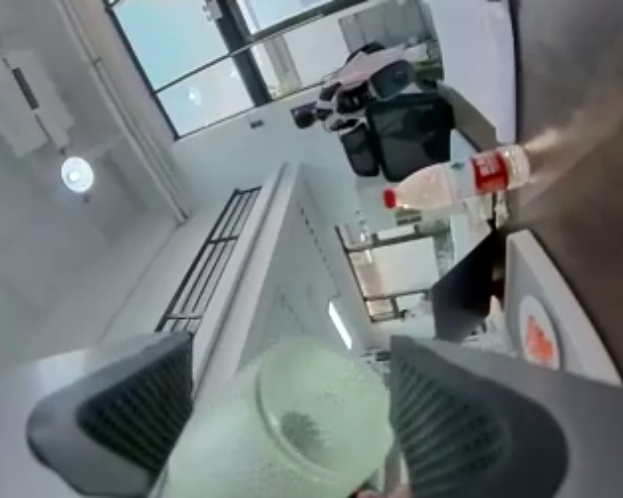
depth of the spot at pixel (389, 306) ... 6.346 meters
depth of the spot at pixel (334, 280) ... 5.758 meters
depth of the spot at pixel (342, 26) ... 3.113 meters
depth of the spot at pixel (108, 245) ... 4.467 meters
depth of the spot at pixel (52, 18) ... 2.627 meters
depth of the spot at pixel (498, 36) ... 0.289 meters
